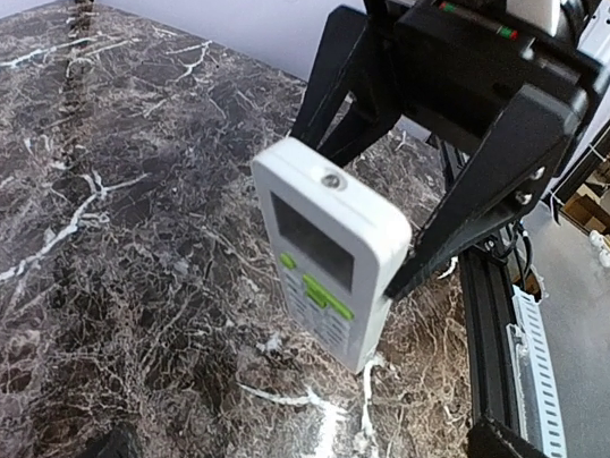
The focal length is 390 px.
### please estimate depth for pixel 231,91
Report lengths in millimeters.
About 460 millimeters

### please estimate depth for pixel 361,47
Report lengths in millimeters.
About 129 millimeters

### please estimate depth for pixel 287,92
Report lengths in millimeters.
About 520 millimeters

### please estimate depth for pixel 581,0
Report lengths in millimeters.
About 119 millimeters

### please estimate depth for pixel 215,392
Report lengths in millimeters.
About 204 millimeters

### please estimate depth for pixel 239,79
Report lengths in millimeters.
About 493 millimeters

